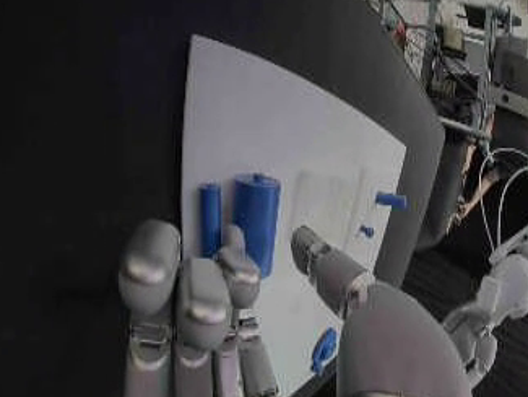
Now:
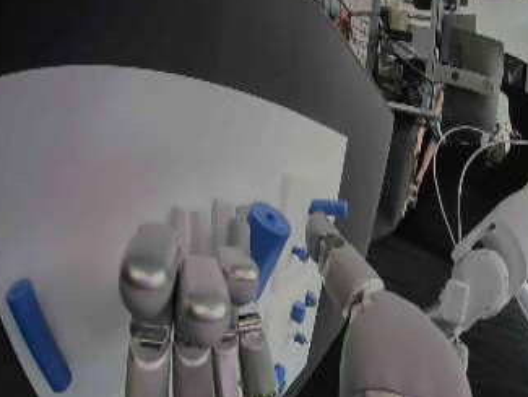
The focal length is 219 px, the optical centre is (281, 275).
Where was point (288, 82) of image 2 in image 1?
[370, 96]
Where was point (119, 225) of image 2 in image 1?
[269, 166]
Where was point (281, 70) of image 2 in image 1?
[367, 87]
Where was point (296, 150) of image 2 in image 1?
[371, 148]
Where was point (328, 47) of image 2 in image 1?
[398, 71]
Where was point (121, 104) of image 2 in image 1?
[283, 89]
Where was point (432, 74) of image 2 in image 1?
[484, 94]
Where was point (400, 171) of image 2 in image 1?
[448, 187]
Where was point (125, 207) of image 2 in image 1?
[275, 156]
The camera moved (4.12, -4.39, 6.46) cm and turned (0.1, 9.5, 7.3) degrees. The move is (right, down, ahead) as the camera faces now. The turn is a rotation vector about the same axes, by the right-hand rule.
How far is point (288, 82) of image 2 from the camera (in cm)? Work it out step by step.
In image 1: (370, 96)
Lens distortion: too large to triangulate
Depth ≈ 17.0 cm
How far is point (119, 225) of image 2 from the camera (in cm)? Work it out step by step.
In image 1: (269, 166)
Lens distortion: too large to triangulate
Depth ≈ 9.7 cm
